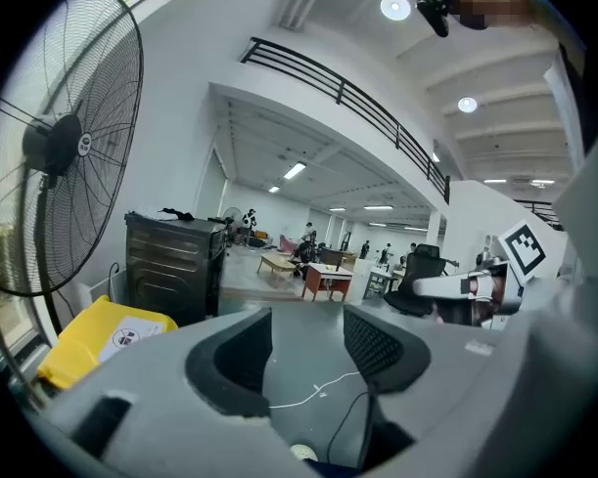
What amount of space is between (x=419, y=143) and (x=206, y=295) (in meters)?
4.93

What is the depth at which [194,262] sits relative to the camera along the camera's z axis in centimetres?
64.4

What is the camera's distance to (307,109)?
150.6 cm

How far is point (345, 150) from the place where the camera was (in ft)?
8.04

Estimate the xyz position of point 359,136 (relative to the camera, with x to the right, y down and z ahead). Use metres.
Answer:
(0.892, -1.536, 1.828)

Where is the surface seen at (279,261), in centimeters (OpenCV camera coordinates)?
(-43.2, 49.8, 322.0)

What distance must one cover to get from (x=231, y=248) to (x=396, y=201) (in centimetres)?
599.8

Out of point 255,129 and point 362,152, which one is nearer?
point 362,152

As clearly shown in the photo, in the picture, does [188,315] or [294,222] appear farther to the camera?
[294,222]

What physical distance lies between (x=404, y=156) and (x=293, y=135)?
2.18 metres

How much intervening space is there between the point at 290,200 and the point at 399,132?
5.01 m

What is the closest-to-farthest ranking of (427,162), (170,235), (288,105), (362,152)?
(170,235) < (288,105) < (362,152) < (427,162)

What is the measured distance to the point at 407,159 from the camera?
2.28 meters

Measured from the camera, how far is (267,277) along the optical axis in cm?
333.7

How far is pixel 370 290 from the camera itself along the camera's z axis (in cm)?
307.2

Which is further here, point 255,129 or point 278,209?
point 278,209

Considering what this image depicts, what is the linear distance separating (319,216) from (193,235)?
18.917ft

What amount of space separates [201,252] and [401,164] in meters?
3.23

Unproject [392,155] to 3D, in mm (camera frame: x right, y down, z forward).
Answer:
(1651, -1478, 2120)

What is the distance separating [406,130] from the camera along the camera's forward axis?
2357 millimetres

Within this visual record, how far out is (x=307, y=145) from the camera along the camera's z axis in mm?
2617

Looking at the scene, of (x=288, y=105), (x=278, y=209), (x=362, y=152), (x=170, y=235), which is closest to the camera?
(x=170, y=235)

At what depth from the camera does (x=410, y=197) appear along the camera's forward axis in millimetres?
3564
